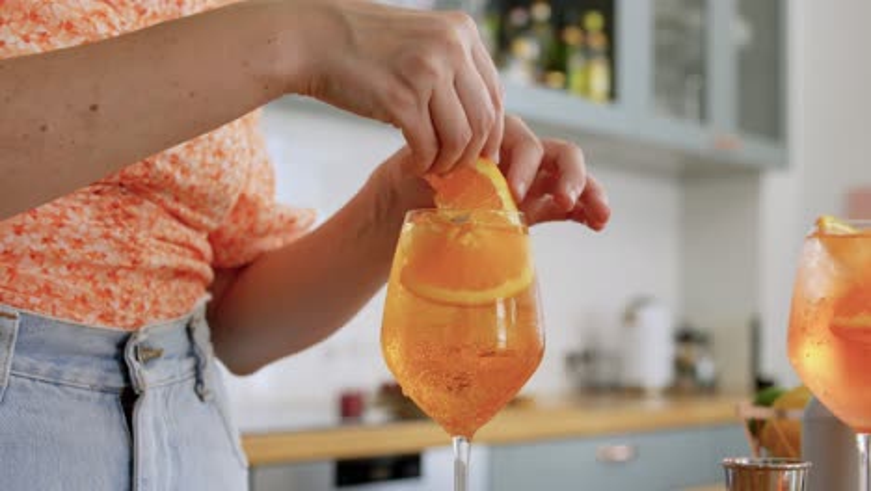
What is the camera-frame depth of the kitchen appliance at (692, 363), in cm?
356.1
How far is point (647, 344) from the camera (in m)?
3.385
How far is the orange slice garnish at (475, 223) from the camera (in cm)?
68.7
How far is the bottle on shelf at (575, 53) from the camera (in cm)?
310.2
